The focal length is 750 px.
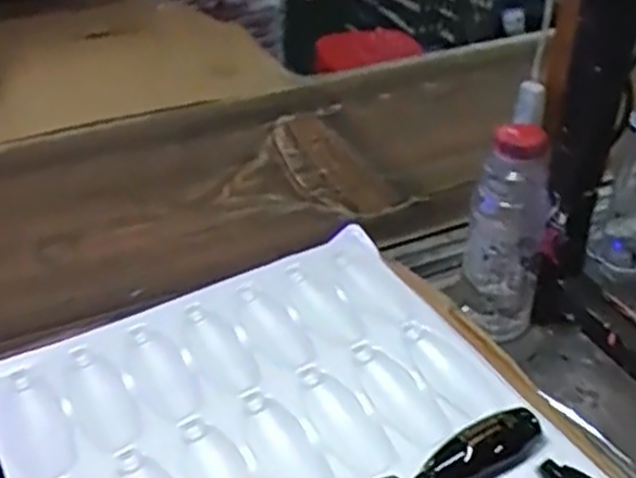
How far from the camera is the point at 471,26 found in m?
1.728

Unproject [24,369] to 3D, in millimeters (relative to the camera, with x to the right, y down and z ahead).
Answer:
(-242, 108, 620)

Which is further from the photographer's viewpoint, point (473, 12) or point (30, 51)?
point (473, 12)

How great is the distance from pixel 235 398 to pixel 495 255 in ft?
0.806

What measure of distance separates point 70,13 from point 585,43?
101.6 cm

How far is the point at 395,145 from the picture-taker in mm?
1164

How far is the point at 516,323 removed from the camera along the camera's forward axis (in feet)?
2.242

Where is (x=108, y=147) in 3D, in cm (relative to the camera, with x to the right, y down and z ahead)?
(-29.1, -12.7, 104.1)

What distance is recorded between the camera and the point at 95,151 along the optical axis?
1.039 m

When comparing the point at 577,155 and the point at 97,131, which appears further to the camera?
the point at 97,131

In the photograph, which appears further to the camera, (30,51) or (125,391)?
(30,51)

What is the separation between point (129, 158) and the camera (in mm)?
1054

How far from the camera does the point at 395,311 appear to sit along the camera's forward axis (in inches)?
25.95

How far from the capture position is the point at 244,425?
1.900ft

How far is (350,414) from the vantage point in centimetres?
57.2

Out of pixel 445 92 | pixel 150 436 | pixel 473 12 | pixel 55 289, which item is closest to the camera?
pixel 150 436

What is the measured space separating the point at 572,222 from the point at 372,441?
25.6cm

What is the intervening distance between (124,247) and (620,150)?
552 mm

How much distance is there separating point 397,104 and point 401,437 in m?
0.722

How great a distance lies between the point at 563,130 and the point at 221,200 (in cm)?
47.2

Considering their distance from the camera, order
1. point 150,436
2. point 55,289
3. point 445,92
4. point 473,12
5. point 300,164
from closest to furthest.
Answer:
point 150,436, point 55,289, point 300,164, point 445,92, point 473,12

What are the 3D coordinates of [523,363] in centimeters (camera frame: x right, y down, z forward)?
(18.1, 10.9, 65.4)

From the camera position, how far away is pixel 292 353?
0.621 metres
